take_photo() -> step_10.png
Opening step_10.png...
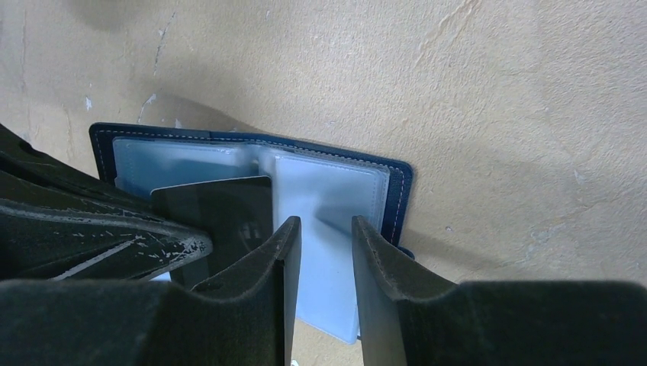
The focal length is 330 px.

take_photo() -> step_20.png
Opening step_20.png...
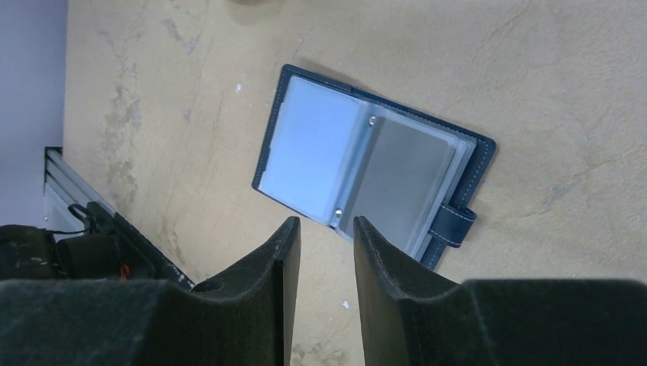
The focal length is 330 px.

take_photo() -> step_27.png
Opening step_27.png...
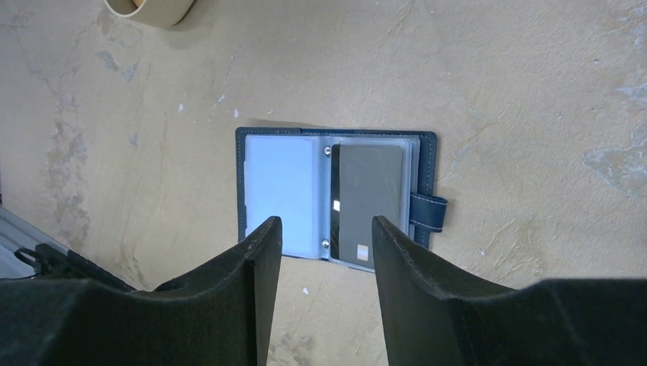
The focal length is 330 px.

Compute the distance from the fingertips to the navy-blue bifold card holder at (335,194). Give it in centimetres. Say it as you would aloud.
Nine centimetres
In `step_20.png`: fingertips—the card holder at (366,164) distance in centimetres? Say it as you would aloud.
Eight centimetres
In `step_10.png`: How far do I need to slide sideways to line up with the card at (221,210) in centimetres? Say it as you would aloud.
Left: five centimetres
